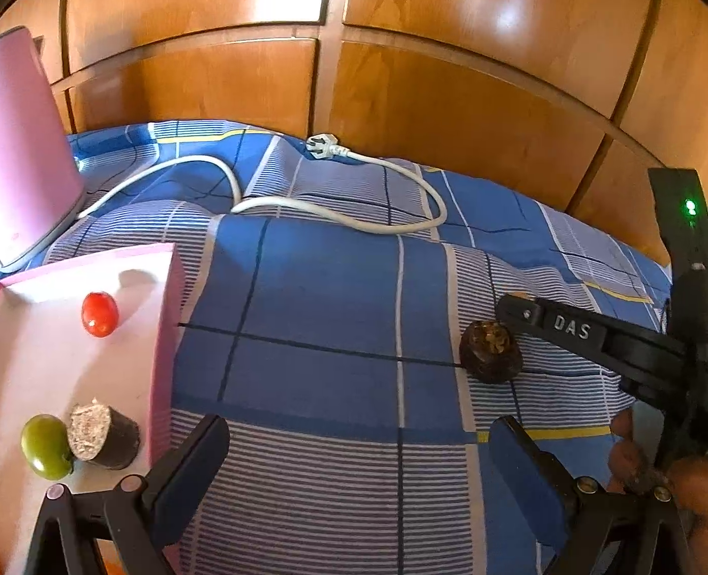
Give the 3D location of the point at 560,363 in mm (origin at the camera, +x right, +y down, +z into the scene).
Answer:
(153, 52, 190)

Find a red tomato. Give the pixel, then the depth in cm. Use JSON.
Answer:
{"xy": [99, 313], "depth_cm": 13.6}

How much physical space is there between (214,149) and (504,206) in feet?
1.11

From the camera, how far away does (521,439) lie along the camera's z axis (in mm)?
80

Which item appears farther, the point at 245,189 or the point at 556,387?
the point at 245,189

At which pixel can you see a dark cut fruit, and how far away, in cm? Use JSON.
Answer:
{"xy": [103, 436], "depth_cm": 8.9}

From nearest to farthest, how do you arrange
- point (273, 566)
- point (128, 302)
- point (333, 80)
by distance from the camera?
point (273, 566)
point (128, 302)
point (333, 80)

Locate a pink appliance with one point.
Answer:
[11, 157]

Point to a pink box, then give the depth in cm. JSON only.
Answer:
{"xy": [163, 357], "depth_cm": 13.0}

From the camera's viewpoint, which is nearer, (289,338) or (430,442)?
(430,442)

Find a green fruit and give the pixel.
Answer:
[45,446]

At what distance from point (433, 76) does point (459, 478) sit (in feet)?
1.22

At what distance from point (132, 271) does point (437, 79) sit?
13.69 inches

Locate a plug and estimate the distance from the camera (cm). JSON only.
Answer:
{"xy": [322, 149], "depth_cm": 33.9}

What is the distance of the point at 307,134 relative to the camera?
345mm

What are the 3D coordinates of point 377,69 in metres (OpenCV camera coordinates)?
(0.025, -0.245, 0.286)

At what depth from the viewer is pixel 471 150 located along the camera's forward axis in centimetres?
34.9

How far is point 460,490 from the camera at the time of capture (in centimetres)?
12.6

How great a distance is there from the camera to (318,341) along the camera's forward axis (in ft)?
0.58

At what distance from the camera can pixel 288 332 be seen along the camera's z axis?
6.98 inches

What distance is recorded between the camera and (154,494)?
0.05 meters

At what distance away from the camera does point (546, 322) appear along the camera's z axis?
111 mm

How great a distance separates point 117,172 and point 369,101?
319 mm
